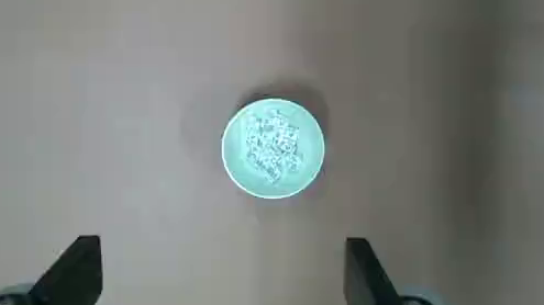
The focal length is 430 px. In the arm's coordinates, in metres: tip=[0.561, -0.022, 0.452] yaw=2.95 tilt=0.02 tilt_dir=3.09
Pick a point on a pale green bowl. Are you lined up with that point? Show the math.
Pale green bowl: pixel (247, 177)
Going straight down, the gripper lands at: (240, 103)
Gap right in the picture ≈ 0.009 m
Gap up in the picture ≈ -0.099 m
Picture right, in the arm's axes = (cos(yaw), sin(yaw)) = (cos(2.95), sin(2.95)) = (-0.982, 0.190)
Picture up, in the arm's axes = (-sin(yaw), cos(yaw)) = (-0.190, -0.982)
Move = gap right × picture right + gap up × picture up = 0.009 × (-0.982, 0.190) + (-0.099) × (-0.190, -0.982) = (0.010, 0.099) m
Target = tip + move = (0.561, -0.022) + (0.010, 0.099) = (0.571, 0.077) m
Distance to move = √(0.010² + 0.099²) = 0.100 m
Lined up (within 0.02 m)? 0.100 ≥ 0.02, so no
